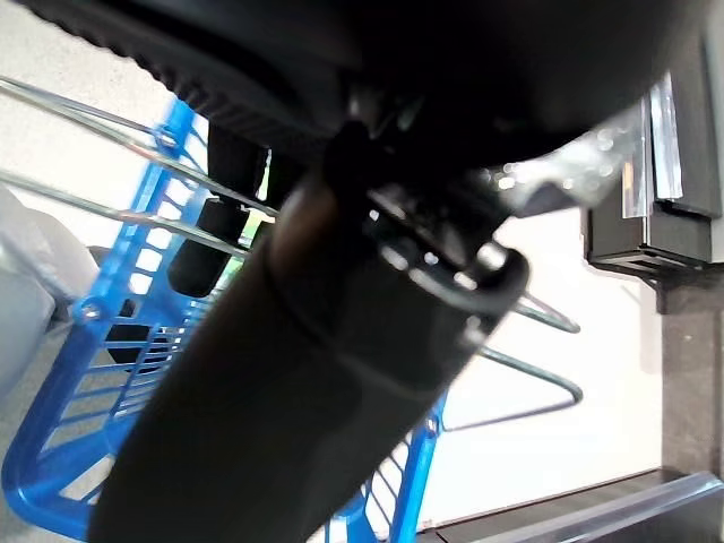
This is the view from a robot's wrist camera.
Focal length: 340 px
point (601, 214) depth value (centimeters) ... 85
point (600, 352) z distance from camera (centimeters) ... 88
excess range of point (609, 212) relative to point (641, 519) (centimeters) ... 13
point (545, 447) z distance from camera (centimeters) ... 77
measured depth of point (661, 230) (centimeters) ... 76
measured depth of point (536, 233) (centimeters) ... 79
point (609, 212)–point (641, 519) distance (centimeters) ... 68
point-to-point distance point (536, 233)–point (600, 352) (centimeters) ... 37
